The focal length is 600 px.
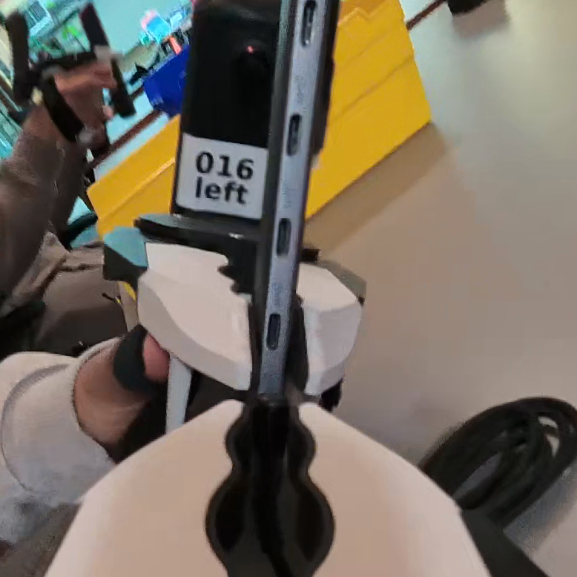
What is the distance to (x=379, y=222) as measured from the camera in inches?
17.76

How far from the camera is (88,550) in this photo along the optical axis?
0.08 metres

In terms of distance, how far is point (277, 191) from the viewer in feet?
0.44

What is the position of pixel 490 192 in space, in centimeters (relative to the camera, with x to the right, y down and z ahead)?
(12.1, -5.2, 39.0)

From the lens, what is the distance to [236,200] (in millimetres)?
275

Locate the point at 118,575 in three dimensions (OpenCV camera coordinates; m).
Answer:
(-0.024, 0.039, 0.075)

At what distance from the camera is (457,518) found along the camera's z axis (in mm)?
89

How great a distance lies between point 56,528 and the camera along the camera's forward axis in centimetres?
8.4

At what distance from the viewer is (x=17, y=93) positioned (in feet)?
3.55

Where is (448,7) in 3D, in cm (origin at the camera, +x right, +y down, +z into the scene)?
(19.2, -32.0, 84.0)

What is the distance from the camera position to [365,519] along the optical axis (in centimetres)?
8.8

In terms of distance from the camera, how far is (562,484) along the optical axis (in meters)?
0.19
